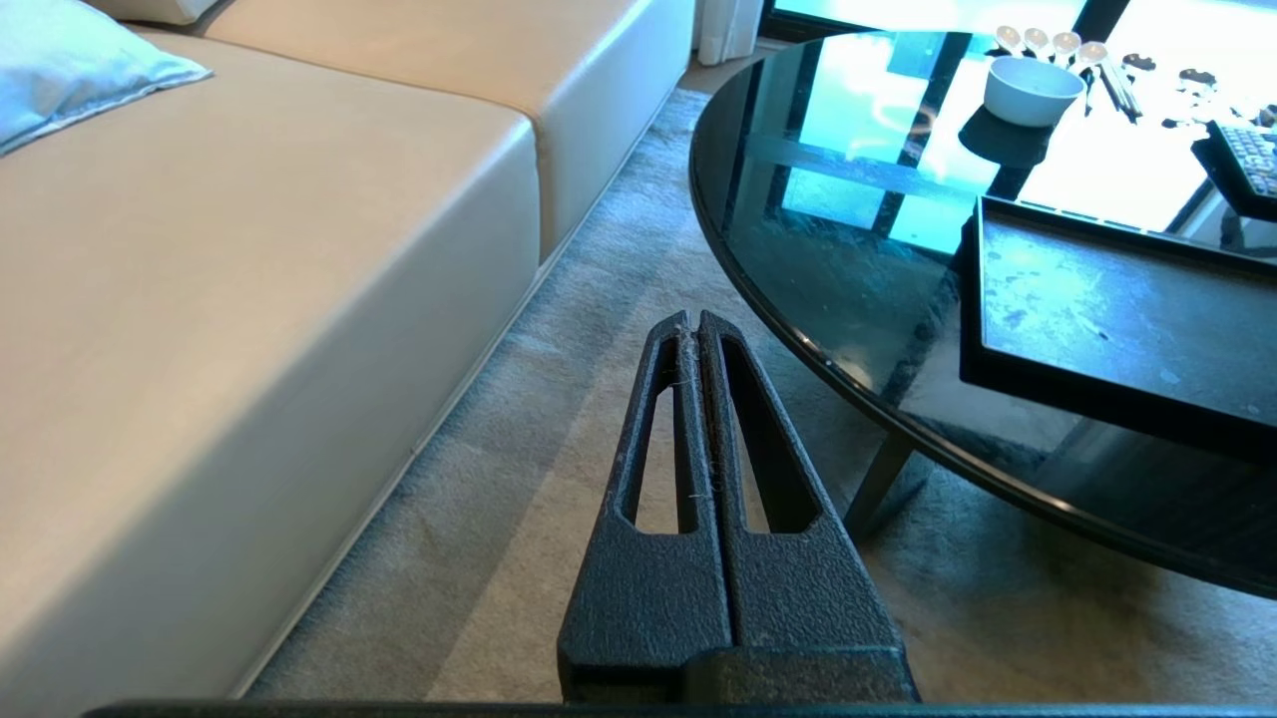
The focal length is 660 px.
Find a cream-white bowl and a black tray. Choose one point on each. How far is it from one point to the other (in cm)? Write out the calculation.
Cream-white bowl: at (1035, 88), depth: about 88.2 cm
Black tray: at (1119, 317), depth: about 57.5 cm
Offset across the image: about 35.6 cm
Depth offset = 88.2 - 57.5 = 30.7 cm
Distance = sqrt(offset across the image^2 + depth offset^2) = sqrt(35.6^2 + 30.7^2) = 47.0 cm
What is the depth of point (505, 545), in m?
0.888
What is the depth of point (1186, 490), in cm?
46.4
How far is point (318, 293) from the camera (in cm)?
56.8
